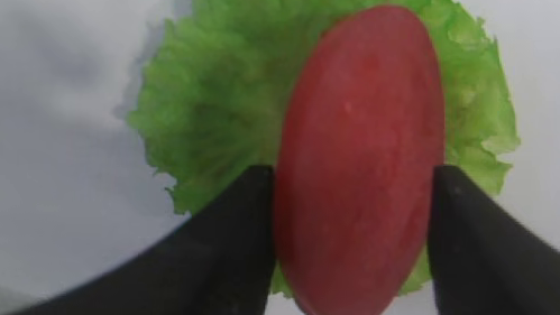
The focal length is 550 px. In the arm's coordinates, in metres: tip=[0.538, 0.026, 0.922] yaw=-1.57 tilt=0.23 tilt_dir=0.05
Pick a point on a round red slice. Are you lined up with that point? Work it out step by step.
Round red slice: at (361, 138)
Going straight down, the gripper lands at: (354, 206)
Error right in the image ≈ 0.001 m
Error up in the image ≈ 0.017 m
Image right, in the arm's axes = (cos(yaw), sin(yaw)) = (cos(-1.57), sin(-1.57)) = (0.001, -1.000)
Image up, in the arm's axes = (-sin(yaw), cos(yaw)) = (1.000, 0.001)
Move = error right × image right + error up × image up = 0.001 × (0.001, -1.000) + 0.017 × (1.000, 0.001) = (0.017, -0.001) m
Goal = tip + move = (0.538, 0.026) + (0.017, -0.001) = (0.555, 0.025) m
Distance to move = √(0.017² + (-0.001)²) = 0.017 m
Lined up (within 0.02 m)? 0.017 < 0.02, so yes
